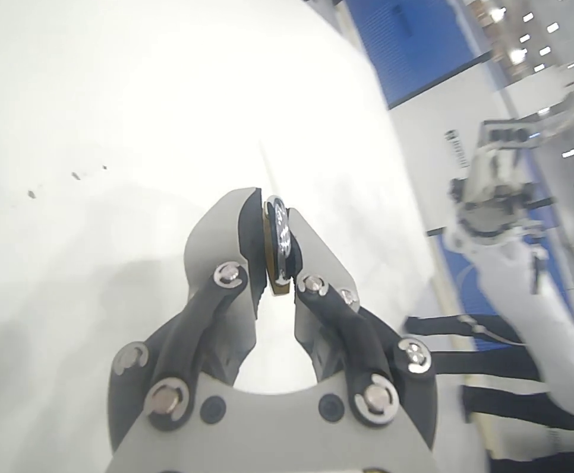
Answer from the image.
- deeper of the surface at <447, 256> and the surface at <489, 112>: The surface at <447, 256>.
- the surface at <422, 95> camera range: 2.8 m.
- depth at the surface at <127, 106>: 0.2 m.
- the surface at <286, 121> distance to camera: 0.3 m.
- closest to lens, the surface at <406, 40> or the surface at <382, 297>: The surface at <382, 297>.
- the surface at <489, 112> → the surface at <127, 106> length: 3.2 m.
